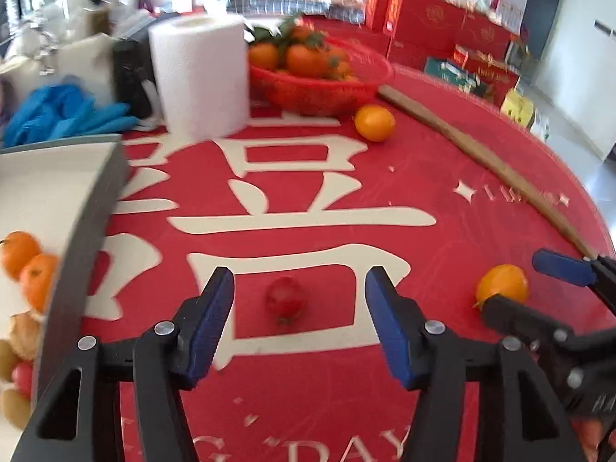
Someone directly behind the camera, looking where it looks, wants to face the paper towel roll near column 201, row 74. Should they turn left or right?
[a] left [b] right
[a] left
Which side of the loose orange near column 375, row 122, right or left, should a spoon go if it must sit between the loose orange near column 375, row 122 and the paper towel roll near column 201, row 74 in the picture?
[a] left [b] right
[a] left
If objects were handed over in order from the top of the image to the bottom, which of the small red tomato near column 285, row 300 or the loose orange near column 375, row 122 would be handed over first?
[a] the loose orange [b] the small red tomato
[a] the loose orange
